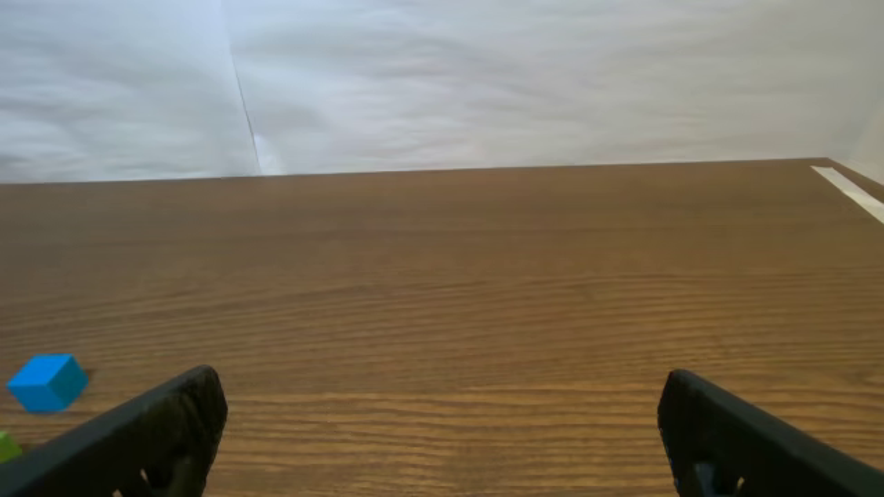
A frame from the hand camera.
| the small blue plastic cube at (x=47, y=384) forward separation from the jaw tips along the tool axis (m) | 0.142 |
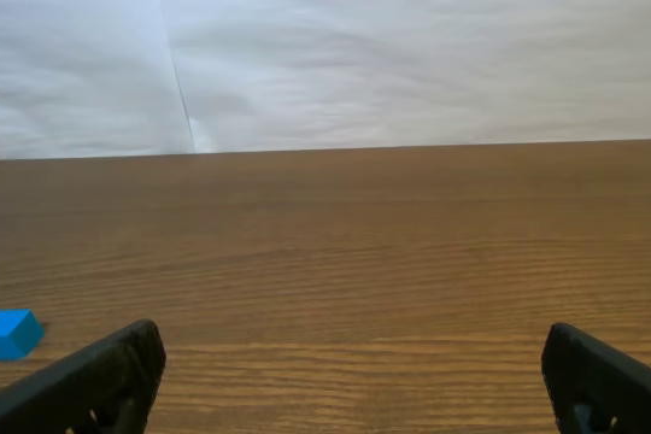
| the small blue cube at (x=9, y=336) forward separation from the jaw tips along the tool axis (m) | 0.142 |
